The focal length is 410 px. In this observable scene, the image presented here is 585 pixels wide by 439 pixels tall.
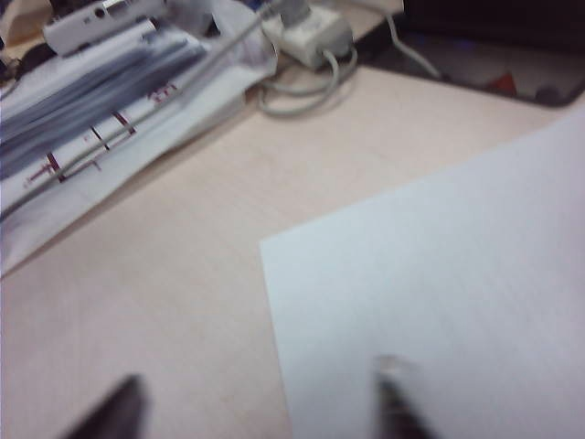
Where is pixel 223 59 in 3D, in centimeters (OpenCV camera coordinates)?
(-8.6, -18.3, 48.2)

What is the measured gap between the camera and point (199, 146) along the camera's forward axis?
454 millimetres

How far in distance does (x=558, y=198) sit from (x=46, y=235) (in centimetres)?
43.9

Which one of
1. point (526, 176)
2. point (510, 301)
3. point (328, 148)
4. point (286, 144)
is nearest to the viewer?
point (510, 301)

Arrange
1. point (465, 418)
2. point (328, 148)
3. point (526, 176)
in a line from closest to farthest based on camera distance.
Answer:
point (465, 418)
point (526, 176)
point (328, 148)

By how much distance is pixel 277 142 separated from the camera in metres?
0.408

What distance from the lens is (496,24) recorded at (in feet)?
1.361

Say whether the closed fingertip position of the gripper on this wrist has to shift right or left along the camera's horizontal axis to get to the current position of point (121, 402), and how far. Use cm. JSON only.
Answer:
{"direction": "left", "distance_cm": 2.7}

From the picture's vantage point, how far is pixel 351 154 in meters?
0.356

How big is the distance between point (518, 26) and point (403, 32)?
125mm

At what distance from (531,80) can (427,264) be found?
0.668 feet

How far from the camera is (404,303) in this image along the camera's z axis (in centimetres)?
24.2

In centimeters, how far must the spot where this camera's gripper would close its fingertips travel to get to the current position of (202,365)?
18.0

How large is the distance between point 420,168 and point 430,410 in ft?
0.577

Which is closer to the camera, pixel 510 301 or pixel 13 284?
pixel 510 301

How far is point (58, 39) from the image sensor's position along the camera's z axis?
1.839 ft

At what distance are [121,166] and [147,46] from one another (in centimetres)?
16.5

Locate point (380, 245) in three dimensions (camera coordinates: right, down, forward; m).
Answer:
(0.055, 0.018, 0.278)

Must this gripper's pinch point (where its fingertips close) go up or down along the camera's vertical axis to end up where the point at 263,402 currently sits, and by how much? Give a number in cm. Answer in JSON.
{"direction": "down", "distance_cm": 6.4}

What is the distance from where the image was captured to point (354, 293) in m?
0.259

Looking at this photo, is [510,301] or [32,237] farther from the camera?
[32,237]

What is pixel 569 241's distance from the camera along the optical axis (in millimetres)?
235

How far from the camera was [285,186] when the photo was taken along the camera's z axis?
0.356 metres

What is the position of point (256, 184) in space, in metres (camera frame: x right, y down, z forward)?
(-0.037, -0.030, 0.372)

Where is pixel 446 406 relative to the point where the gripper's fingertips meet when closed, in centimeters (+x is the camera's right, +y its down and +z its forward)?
(8.0, 5.2, 10.3)

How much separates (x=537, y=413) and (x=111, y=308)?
285mm

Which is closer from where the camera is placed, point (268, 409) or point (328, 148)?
point (268, 409)
